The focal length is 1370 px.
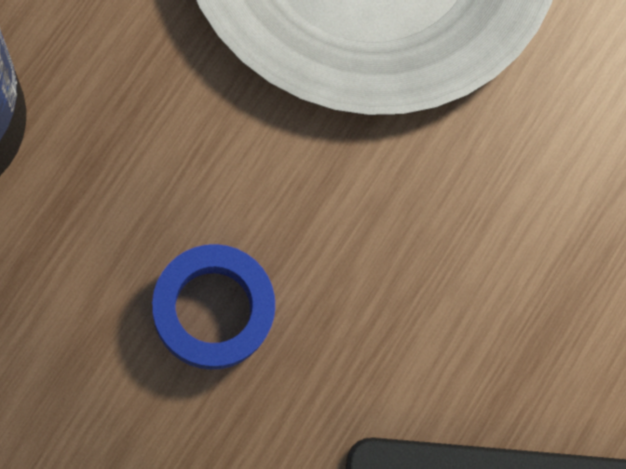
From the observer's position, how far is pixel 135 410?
1.887 feet

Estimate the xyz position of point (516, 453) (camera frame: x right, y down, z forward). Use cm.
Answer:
(8.6, 9.3, 58.0)

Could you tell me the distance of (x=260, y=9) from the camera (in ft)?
1.97

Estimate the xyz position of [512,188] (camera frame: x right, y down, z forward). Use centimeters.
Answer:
(8.9, -2.0, 60.9)

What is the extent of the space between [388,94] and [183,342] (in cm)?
13.9

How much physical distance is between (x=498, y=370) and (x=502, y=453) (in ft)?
0.12

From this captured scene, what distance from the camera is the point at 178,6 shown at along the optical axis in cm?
60.9

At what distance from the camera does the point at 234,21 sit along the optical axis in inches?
23.39

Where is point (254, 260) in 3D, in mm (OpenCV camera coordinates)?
(-24, 11, 572)

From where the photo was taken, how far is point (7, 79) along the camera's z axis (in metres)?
0.53

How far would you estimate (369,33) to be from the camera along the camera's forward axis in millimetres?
611

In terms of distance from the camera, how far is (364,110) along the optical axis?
0.59m

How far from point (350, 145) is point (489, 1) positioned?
90mm

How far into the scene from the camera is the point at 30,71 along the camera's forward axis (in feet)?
1.96

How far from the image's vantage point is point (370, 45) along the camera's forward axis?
609mm

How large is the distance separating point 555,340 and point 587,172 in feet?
0.25

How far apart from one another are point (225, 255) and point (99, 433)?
0.09m

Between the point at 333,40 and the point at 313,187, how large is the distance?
0.218 feet
